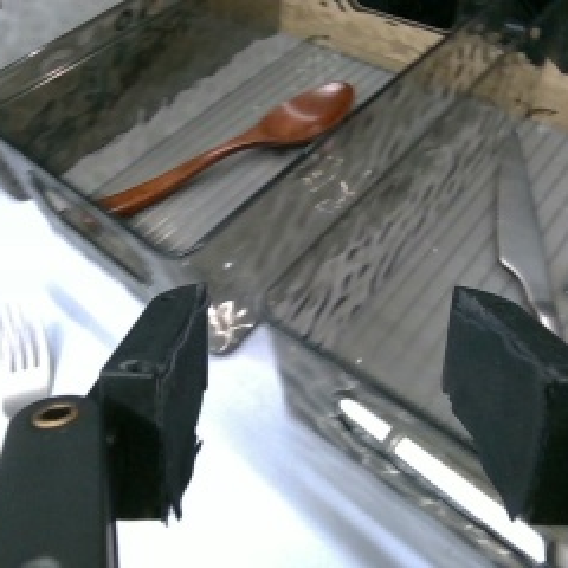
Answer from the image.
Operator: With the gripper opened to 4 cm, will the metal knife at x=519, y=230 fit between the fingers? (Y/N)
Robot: Y
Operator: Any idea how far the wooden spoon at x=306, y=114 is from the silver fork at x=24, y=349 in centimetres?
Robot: about 20.5 cm
